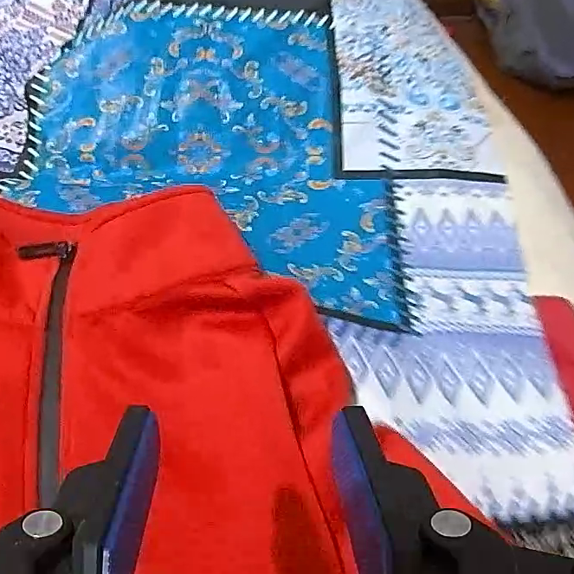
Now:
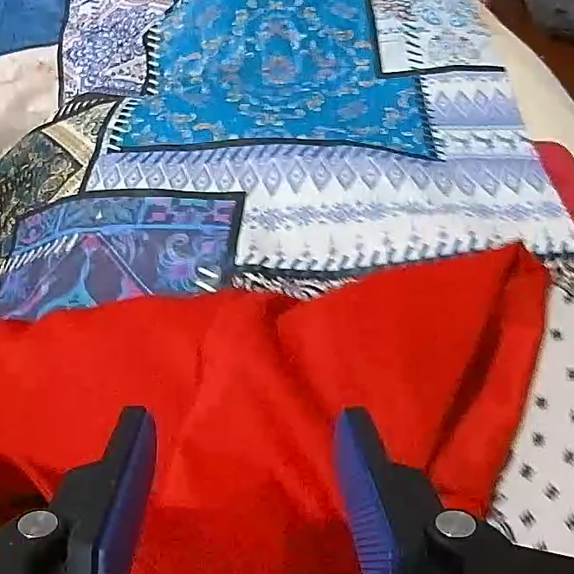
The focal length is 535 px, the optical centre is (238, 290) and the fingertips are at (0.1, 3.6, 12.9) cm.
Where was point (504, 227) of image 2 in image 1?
[495, 469]
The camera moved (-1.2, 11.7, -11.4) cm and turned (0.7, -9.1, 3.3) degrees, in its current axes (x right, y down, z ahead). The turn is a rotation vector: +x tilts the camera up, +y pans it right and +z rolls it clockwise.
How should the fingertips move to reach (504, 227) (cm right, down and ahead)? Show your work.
In image 1: (495, 469)
Lens distortion: too large to triangulate
Depth by eye ≈ 30.7 cm
Right of the camera ≈ 16.8 cm
Down from the camera ≈ -4.0 cm
Offset = (right, down, depth) − fingertips = (16.8, -4.0, 30.7) − (0.1, 3.6, 12.9) = (16.7, -7.6, 17.8) cm
Between the fingers? no
